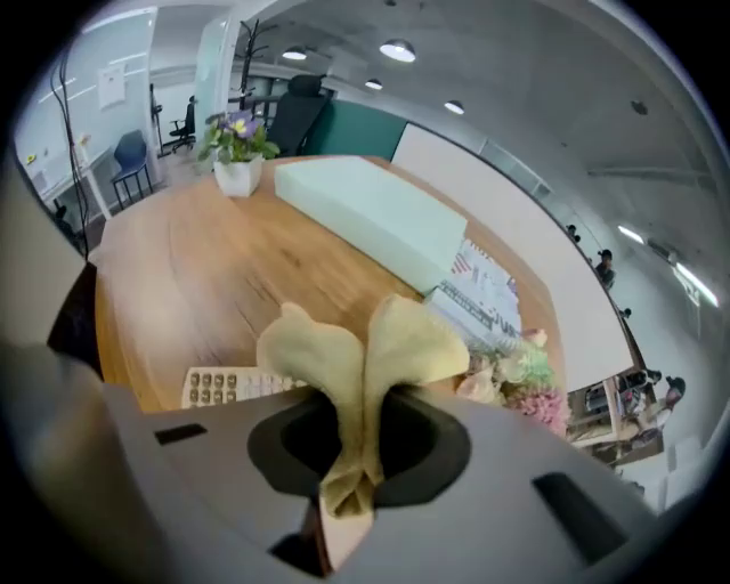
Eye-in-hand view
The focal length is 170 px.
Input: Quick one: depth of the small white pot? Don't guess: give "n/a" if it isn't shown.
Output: 21.8 centimetres
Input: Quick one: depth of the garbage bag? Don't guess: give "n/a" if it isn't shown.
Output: n/a
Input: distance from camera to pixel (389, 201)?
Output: 26.8 centimetres
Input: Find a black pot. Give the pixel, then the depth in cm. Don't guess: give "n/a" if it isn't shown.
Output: n/a
